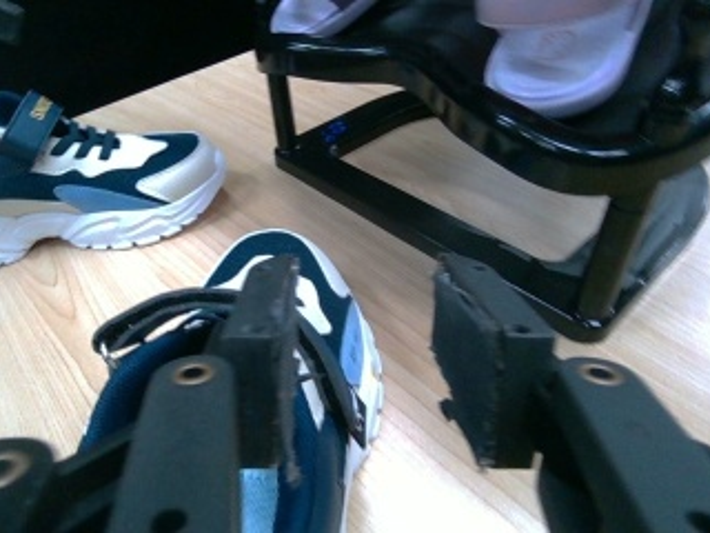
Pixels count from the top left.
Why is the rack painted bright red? The rack isn't red; it is glossy black.
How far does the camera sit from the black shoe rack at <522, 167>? That's 19.8 cm.
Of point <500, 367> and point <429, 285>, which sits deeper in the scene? Point <429, 285> is further away.
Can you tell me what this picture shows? A gripper's dark jaws reach toward a sneaker on a light wooden surface, with another sneaker to the left and pale shoes on a glossy black rack.
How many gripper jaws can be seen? Two gripper jaws can be seen.
